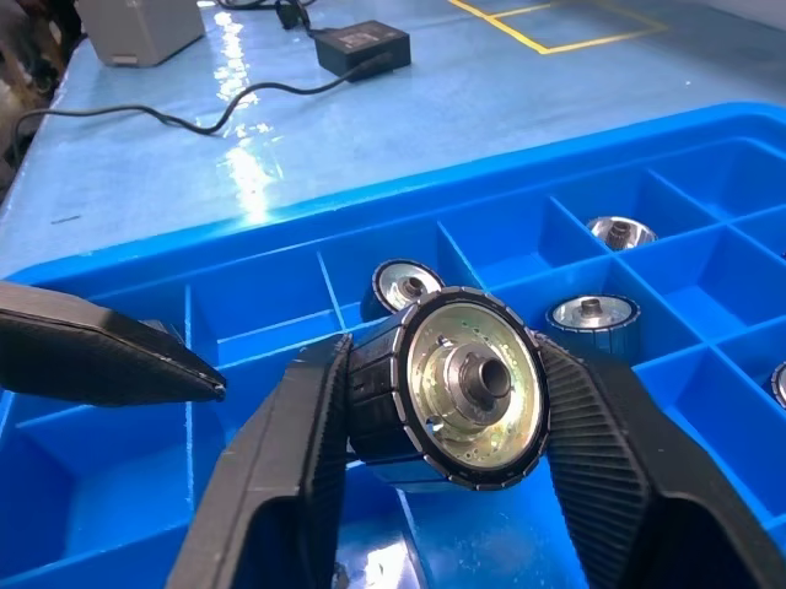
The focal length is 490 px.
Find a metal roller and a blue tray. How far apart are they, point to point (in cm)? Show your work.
Metal roller: pixel (448, 399), depth ≈ 8.2 cm
Blue tray: pixel (102, 485), depth ≈ 16.8 cm
Difference across the image ≈ 12.1 cm
Depth difference = 16.8 - 8.2 = 8.6 cm
Total distance = √(difference across the image² + depth difference²) = √(12.1² + 8.6²) = 14.8 cm
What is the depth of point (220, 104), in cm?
42.3
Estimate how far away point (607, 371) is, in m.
0.078
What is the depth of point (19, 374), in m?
0.102
